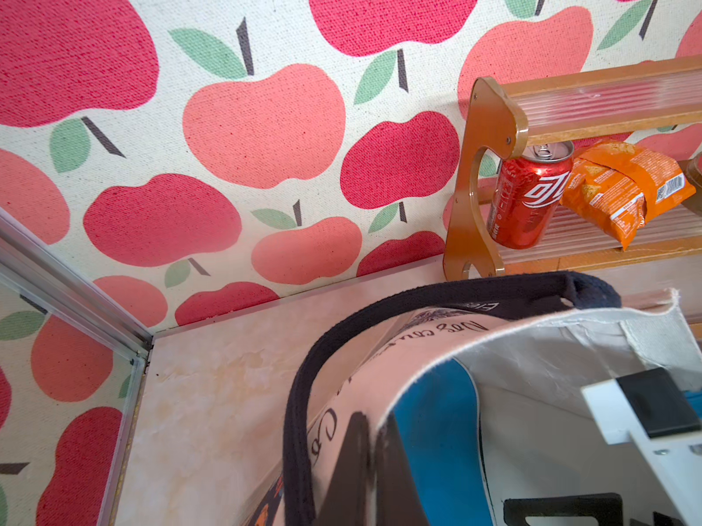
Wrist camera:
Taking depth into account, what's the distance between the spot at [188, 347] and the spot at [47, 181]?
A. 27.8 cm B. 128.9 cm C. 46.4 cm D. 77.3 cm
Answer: A. 27.8 cm
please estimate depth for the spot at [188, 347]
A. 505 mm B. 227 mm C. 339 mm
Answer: A. 505 mm
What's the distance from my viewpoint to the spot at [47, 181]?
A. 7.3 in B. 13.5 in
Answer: B. 13.5 in
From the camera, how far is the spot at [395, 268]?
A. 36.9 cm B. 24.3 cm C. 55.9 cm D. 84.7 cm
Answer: C. 55.9 cm
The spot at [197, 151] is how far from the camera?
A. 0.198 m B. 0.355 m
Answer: B. 0.355 m
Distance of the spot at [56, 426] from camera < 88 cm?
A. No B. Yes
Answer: B. Yes
